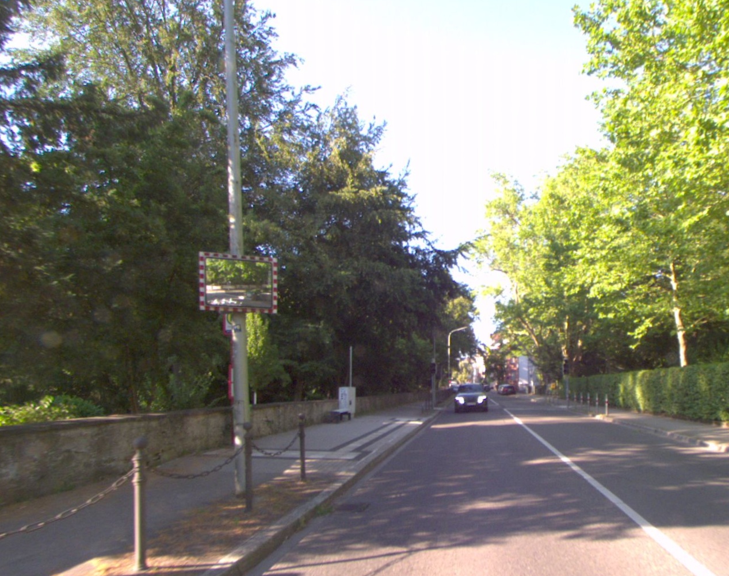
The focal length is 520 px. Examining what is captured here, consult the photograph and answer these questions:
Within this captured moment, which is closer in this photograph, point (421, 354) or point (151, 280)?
point (151, 280)

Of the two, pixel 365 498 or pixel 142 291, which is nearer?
pixel 365 498

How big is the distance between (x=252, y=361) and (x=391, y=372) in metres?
20.3

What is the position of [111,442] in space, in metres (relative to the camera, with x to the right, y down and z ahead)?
(-3.82, 2.43, 8.66)

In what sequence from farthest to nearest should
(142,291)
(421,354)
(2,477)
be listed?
(421,354)
(142,291)
(2,477)

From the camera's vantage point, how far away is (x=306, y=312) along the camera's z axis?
30384 mm

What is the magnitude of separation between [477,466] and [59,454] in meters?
6.69

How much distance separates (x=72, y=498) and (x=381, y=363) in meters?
30.7

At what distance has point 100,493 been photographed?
8.08 meters

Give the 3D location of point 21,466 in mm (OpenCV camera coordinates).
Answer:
(-4161, 2260, 7104)

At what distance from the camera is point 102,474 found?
8.41m

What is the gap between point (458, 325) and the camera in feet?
250

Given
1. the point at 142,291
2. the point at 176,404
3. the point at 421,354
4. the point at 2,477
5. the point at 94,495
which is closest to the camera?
the point at 2,477

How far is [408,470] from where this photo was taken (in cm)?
989

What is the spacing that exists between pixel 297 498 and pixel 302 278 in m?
18.0

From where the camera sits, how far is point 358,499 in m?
7.70

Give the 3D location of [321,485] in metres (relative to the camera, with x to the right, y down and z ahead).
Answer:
(-0.69, 3.14, 8.21)

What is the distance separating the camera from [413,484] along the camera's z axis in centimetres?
846

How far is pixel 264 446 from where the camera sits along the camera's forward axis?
12.9 m

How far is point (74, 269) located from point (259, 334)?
33.8 feet

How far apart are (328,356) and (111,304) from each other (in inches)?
623

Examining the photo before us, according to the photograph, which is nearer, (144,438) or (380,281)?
(144,438)

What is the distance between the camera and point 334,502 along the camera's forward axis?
7261 mm
